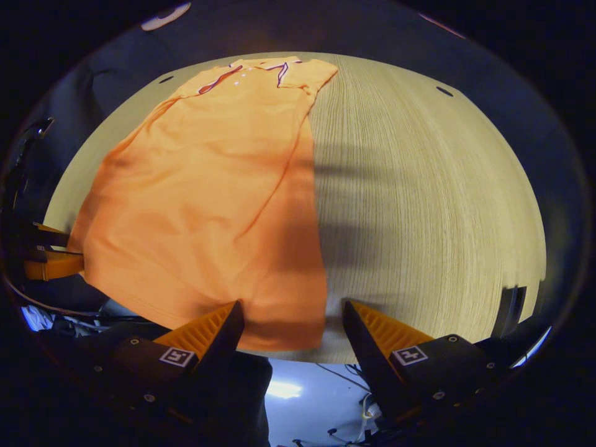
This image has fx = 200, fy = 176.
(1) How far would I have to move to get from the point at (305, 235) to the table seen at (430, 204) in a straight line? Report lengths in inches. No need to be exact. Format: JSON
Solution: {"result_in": 5}
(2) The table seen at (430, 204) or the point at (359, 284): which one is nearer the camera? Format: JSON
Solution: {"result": "point at (359, 284)"}
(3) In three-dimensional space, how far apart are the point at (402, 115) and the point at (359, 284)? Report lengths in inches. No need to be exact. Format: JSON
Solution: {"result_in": 10}
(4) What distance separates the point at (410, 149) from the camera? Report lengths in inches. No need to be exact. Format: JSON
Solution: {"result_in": 7}
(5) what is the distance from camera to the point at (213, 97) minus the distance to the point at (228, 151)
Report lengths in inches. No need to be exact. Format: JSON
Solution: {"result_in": 2}
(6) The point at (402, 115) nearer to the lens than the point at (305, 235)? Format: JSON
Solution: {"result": false}
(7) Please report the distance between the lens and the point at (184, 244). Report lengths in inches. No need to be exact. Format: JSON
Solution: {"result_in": 6}
